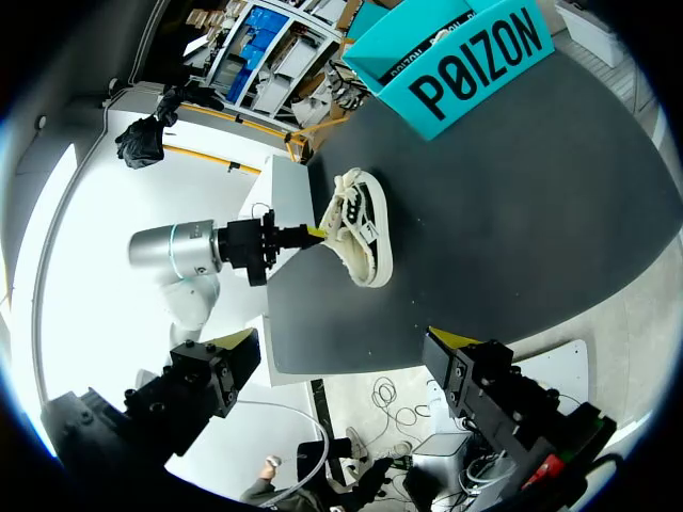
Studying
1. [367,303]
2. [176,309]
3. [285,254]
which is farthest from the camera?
[285,254]

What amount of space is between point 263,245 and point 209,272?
108 mm

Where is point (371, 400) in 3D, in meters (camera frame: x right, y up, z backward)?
(0.189, -0.980, -1.266)

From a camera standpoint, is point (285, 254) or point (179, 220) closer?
point (285, 254)

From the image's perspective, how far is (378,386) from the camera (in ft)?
4.120

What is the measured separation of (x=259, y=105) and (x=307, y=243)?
2182mm

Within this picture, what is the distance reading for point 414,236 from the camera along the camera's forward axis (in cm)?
38.7

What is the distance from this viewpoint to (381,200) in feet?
1.445

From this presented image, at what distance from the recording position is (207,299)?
14.62 inches

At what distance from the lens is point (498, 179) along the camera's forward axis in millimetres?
272

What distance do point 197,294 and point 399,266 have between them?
0.380m

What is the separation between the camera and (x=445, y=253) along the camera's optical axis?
335 millimetres

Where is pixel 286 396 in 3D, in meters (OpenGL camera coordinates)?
(-0.451, -1.126, -1.481)

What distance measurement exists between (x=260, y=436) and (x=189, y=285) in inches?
63.04

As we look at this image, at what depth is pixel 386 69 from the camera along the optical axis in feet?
1.438

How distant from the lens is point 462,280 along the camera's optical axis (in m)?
0.306

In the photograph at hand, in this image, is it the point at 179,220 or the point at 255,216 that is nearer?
the point at 255,216

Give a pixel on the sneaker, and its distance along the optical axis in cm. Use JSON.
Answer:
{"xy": [359, 229], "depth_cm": 39.2}
